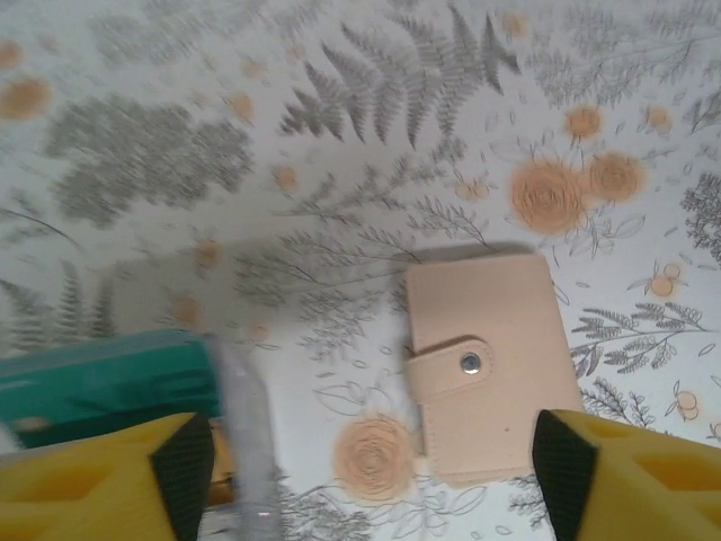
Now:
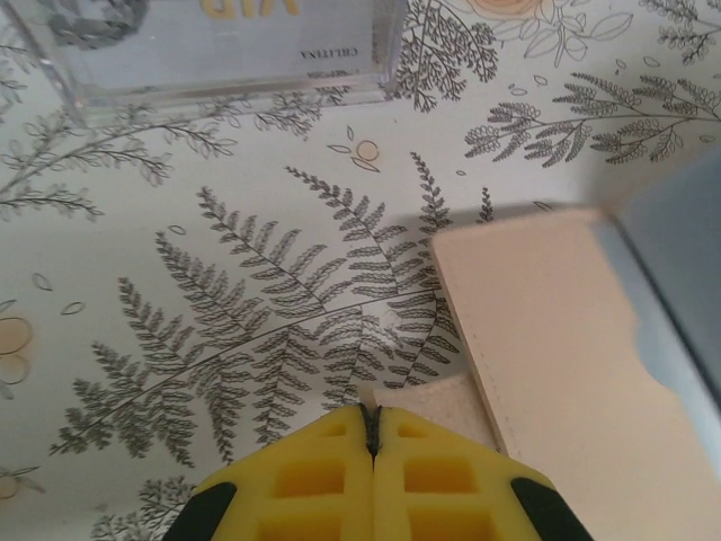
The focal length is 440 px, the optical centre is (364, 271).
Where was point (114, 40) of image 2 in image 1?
out of view
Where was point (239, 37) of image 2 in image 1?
out of view
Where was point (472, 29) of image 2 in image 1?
[352, 519]
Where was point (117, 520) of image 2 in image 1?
out of view
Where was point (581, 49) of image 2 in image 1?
[442, 525]
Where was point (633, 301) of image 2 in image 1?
out of view
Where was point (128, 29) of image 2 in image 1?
out of view
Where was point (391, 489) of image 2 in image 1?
on the gripper
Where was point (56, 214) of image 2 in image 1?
out of view
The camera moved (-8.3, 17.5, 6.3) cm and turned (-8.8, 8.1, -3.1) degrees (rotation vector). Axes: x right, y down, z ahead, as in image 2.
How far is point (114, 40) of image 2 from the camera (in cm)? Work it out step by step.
In image 1: out of view, so can't triangulate
Depth by eye ≈ 12.4 cm
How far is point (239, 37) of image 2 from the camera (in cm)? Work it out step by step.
In image 1: out of view, so can't triangulate
Depth by eye ≈ 13.0 cm
